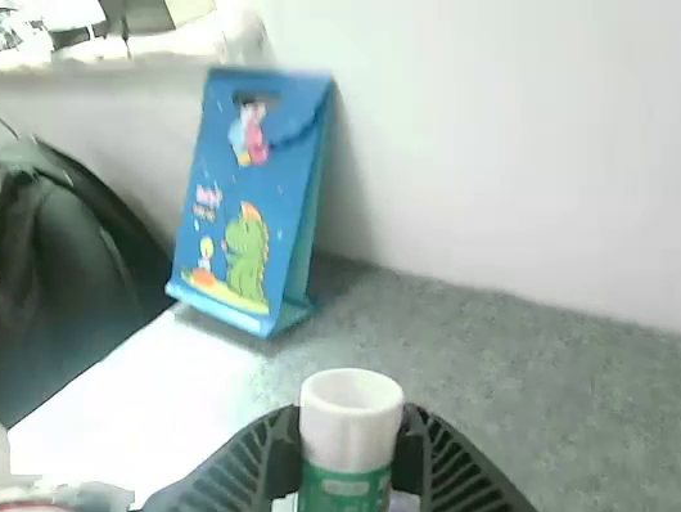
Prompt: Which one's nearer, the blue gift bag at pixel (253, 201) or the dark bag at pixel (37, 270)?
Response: blue gift bag

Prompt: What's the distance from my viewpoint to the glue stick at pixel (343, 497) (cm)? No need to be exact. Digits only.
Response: 12

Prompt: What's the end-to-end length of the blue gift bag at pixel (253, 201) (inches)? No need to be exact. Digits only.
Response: 11

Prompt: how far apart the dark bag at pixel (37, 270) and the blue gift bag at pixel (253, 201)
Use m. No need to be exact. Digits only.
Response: 0.42

